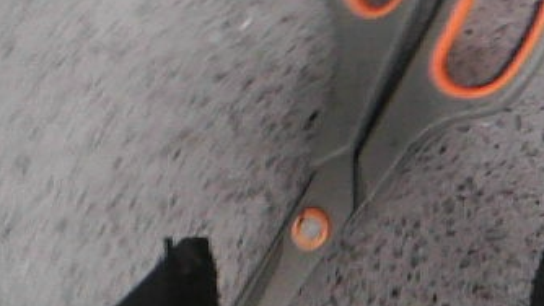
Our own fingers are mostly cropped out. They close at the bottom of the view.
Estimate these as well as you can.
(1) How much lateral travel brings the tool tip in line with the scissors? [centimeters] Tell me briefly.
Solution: About 0.7 cm right.
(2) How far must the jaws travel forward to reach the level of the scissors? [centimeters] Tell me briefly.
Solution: Approximately 11.4 cm.
